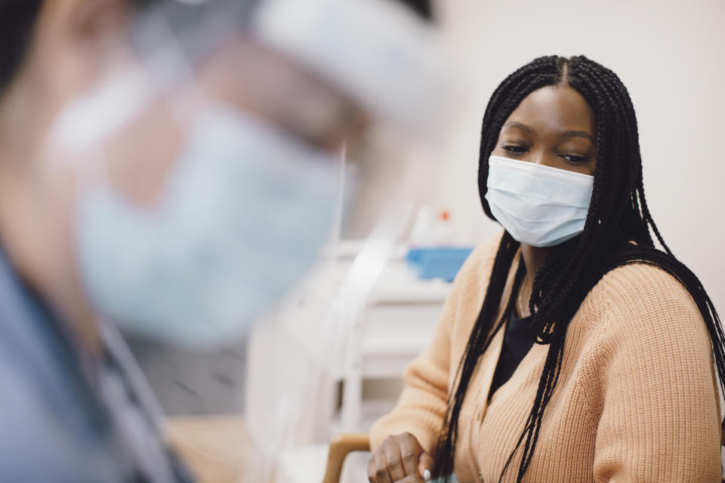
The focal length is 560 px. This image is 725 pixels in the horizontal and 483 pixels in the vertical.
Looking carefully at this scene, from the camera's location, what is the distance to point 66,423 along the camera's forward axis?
1.03 m

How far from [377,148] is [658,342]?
645mm

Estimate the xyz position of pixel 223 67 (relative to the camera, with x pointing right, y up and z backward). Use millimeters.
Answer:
(-265, 332, -1062)

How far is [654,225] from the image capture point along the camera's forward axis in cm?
75

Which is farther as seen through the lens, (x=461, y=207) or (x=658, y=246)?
(x=461, y=207)

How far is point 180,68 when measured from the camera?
1.07 metres

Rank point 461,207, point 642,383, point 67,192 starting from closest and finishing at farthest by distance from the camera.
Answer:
point 642,383
point 67,192
point 461,207

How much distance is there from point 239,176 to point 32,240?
16.9 inches

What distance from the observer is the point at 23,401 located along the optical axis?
101 centimetres

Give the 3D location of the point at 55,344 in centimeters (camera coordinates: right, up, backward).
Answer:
(-58, -19, -105)

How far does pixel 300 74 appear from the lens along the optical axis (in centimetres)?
106

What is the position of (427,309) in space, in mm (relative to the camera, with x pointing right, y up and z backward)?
(160, -168, -1365)

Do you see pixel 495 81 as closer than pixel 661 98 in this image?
No

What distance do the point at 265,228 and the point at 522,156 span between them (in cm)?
54

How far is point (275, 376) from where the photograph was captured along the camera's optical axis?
1.27 metres

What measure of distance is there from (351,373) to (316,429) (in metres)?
0.21

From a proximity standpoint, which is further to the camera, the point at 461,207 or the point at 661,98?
the point at 461,207

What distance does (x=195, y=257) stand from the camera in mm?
1096

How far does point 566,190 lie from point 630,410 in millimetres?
269

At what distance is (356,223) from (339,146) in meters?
0.17

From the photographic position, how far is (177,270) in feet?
3.58

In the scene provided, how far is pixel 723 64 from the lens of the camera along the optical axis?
2.66 feet

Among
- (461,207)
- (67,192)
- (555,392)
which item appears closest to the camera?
(555,392)
